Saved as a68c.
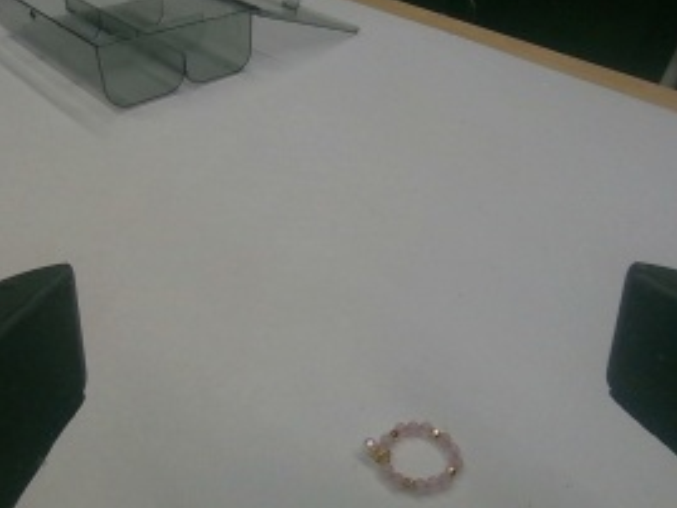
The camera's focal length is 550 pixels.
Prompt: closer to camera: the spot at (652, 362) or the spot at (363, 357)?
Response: Of the spot at (652, 362) and the spot at (363, 357), the one in front from the camera's view is the spot at (652, 362).

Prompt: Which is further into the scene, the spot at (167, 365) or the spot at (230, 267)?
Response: Between the spot at (167, 365) and the spot at (230, 267), the more distant from the lens is the spot at (230, 267).

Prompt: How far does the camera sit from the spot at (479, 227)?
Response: The camera is separated from the spot at (479, 227) by 29.2 cm.

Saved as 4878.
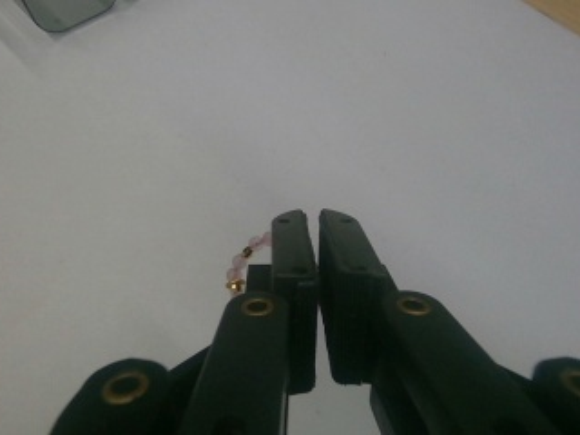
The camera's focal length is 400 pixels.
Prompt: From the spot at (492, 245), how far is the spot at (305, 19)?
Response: The distance of the spot at (492, 245) from the spot at (305, 19) is about 20.6 cm.

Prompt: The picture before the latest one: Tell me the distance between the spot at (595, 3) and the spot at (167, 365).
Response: Measured in 3D, the distance from the spot at (595, 3) to the spot at (167, 365) is 199.5 cm.

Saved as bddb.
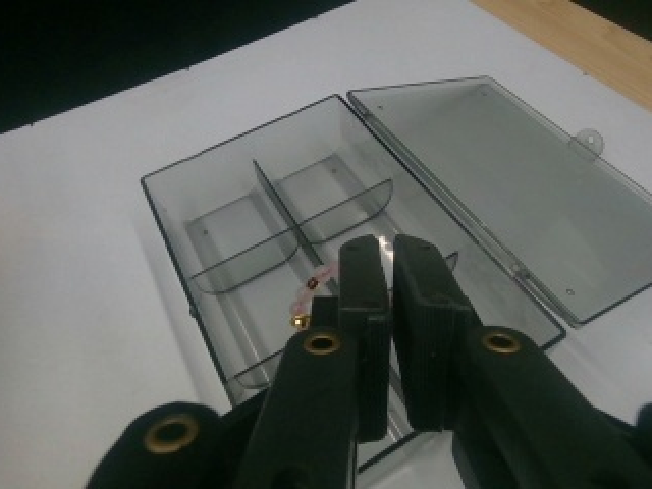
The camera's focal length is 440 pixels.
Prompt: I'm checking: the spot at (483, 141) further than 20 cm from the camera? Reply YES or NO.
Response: YES.

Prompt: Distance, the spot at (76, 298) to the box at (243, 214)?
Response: A straight line from the spot at (76, 298) to the box at (243, 214) would be 10.7 cm long.

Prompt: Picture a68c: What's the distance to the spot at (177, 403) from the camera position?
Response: The depth of the spot at (177, 403) is 19.1 cm.

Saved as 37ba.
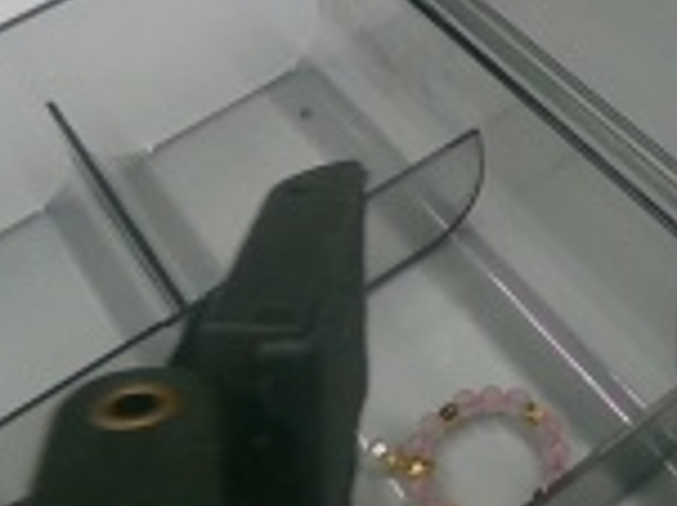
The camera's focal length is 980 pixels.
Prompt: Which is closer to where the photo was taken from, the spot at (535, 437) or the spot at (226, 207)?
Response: The nearer to the camera, of the spot at (535, 437) and the spot at (226, 207), is the spot at (535, 437).

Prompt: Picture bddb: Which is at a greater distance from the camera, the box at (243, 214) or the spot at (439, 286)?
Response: Of the box at (243, 214) and the spot at (439, 286), the one sitting further away is the box at (243, 214).

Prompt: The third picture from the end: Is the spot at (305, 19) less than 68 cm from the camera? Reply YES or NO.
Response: YES.

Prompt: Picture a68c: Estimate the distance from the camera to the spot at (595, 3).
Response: The distance between the camera and the spot at (595, 3) comes out to 179.1 cm.

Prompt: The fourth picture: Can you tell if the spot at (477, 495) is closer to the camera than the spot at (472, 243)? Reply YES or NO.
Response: YES.

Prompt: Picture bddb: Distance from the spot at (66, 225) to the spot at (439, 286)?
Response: Going straight from the spot at (439, 286) to the spot at (66, 225) covers 29.0 cm.

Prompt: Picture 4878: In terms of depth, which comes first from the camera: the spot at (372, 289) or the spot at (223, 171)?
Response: Of the spot at (372, 289) and the spot at (223, 171), nearest the camera position is the spot at (372, 289).

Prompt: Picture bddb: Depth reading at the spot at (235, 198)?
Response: The spot at (235, 198) lies at roughly 28.5 cm from the camera.

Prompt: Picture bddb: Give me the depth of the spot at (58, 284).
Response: Along the camera's viewing axis, the spot at (58, 284) is 26.4 cm out.

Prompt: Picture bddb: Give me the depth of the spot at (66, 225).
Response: The camera is separated from the spot at (66, 225) by 29.1 cm.

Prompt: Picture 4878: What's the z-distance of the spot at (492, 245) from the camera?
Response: The depth of the spot at (492, 245) is 23.0 cm.

